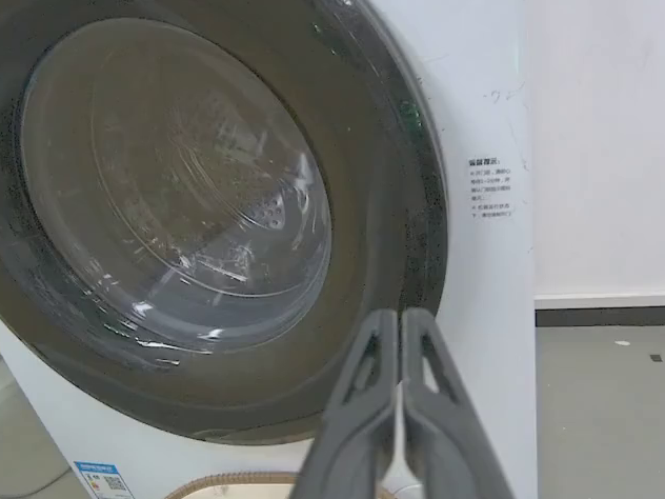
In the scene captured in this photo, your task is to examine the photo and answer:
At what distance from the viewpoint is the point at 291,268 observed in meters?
0.51

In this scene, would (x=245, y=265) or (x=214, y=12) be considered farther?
(x=245, y=265)

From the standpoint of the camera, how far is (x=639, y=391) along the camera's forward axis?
30.59 inches

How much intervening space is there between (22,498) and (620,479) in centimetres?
95.6

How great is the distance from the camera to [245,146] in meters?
0.47

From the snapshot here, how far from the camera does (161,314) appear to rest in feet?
1.88

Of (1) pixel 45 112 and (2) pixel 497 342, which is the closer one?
(2) pixel 497 342

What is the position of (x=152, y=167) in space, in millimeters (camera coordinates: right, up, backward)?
(-173, 77, -527)

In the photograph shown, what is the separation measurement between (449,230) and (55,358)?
435mm

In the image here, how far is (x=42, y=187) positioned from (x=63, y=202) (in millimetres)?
23

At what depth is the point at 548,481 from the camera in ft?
2.18

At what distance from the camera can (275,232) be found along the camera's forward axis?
0.51 metres

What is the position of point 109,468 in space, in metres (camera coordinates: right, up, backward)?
(-0.296, -0.293, -0.690)

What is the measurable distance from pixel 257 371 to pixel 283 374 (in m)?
0.03

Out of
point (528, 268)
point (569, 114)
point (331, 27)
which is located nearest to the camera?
point (331, 27)

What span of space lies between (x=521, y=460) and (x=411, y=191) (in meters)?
0.31

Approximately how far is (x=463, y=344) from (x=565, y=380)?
1.662 feet

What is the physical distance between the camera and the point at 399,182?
14.33 inches

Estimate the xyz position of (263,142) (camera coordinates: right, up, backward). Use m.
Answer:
(-0.058, 0.091, -0.462)

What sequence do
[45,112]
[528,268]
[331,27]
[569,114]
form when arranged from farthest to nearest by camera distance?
[569,114] > [45,112] > [528,268] > [331,27]

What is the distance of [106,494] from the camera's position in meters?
0.72

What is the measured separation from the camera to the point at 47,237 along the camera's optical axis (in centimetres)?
54.8

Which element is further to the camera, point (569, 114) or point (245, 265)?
point (569, 114)
